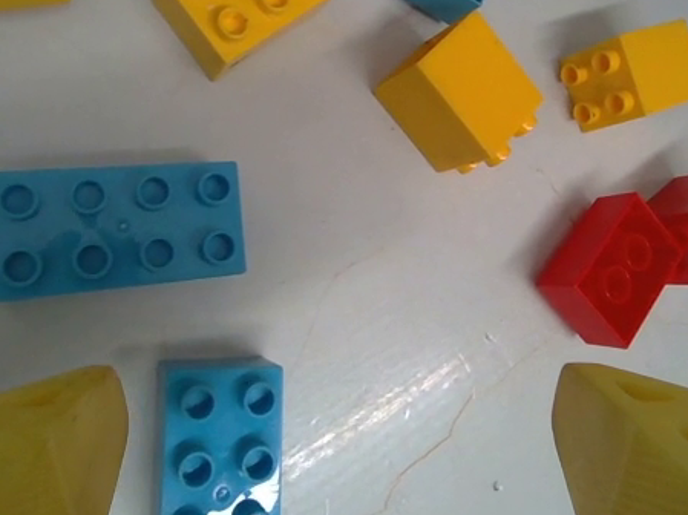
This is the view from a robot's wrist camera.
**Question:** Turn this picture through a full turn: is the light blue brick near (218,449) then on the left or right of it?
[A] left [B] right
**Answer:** A

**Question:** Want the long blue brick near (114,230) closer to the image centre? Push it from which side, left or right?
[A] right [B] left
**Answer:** B

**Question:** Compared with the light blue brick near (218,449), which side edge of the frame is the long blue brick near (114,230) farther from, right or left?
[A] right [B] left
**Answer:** A

